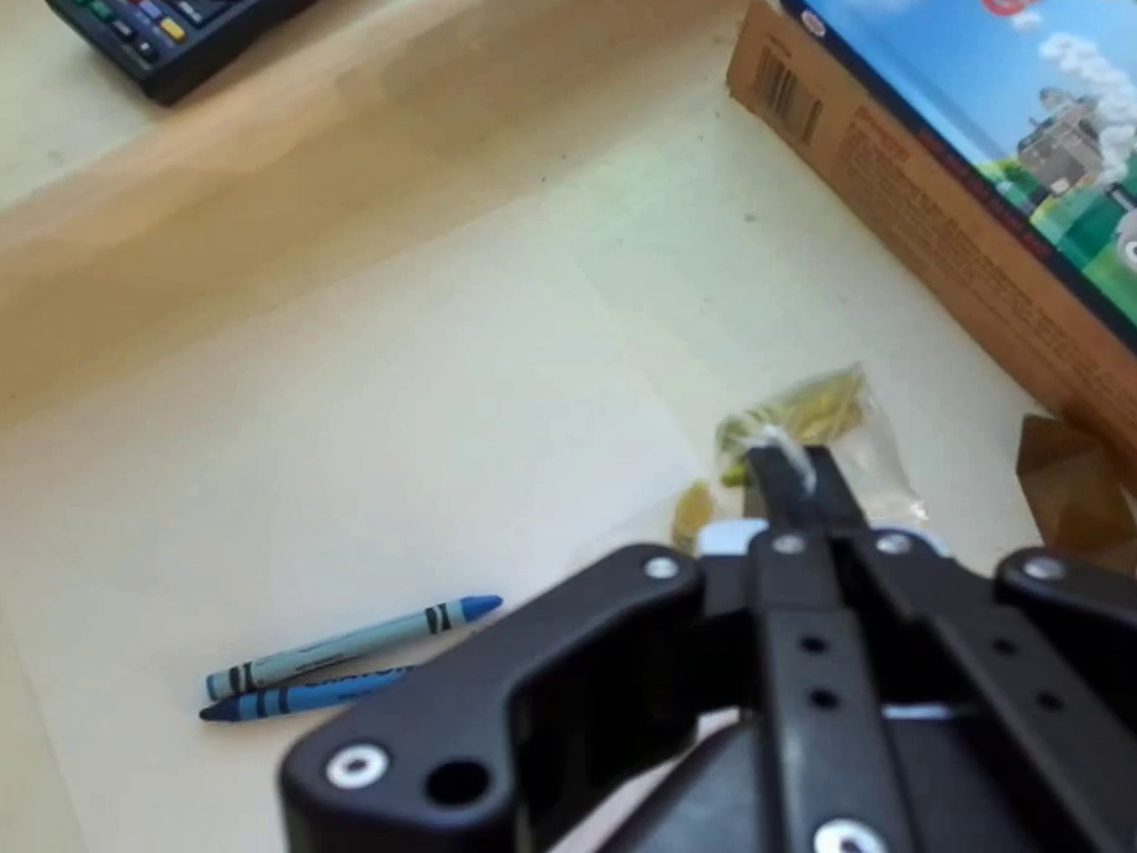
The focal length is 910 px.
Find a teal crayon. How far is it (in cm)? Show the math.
Location: (264, 672)
Endpoints: (206, 689), (501, 601)
Apparent span = sqrt((501 - 206)**2 + (689 - 601)**2) = 308 px
Actual span ~ 9.1 cm
Distance = focal length * actual span / apparent span = 910 * 9.1 / 308 = 26.9 cm
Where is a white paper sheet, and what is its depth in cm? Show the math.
Location: (369, 462)
Endpoints: (35, 687), (662, 405)
Apparent span = sqrt((662 - 35)**2 + (687 - 405)**2) = 687 px
Actual span ~ 21.7 cm
Distance = focal length * actual span / apparent span = 910 * 21.7 / 687 = 28.7 cm
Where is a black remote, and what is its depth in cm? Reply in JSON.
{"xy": [172, 17], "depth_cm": 25.5}
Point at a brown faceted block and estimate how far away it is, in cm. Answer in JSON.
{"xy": [1066, 474], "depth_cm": 29.7}
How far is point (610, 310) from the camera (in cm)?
33.1
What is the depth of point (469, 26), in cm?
35.7
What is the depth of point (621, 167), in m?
0.35
